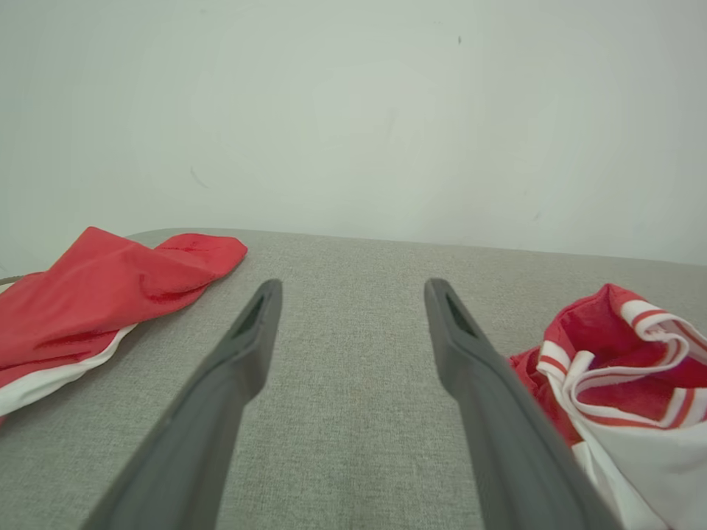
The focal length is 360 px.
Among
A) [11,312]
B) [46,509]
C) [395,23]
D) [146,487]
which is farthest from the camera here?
[395,23]

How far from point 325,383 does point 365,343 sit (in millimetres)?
45

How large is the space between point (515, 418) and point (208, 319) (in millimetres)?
252

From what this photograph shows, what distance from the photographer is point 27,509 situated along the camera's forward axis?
15.7cm

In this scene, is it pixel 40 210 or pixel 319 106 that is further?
pixel 40 210

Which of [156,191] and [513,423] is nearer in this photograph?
[513,423]

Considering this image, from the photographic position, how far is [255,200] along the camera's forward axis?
1.875 ft

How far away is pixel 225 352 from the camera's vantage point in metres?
0.078

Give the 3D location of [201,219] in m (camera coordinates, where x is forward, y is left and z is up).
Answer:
(0.587, 0.254, 0.075)

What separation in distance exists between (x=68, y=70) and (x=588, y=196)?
804 millimetres

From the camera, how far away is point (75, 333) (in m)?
0.204

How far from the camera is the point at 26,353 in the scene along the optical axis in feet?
0.620

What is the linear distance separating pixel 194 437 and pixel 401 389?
0.179 metres

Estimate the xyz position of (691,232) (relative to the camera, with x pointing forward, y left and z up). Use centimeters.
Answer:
(58.0, -55.6, 5.3)

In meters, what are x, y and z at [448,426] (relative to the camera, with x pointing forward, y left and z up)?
(0.205, -0.053, -0.091)

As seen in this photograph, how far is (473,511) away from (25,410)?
0.252 metres

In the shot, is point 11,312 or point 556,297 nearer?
point 11,312

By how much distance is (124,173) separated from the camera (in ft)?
1.820

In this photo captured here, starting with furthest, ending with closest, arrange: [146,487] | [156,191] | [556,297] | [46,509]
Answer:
[156,191] → [556,297] → [46,509] → [146,487]

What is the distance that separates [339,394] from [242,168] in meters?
0.434

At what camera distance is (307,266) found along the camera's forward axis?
13.96 inches

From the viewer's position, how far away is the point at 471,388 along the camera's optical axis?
7.6cm

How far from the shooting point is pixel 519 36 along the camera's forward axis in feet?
1.523
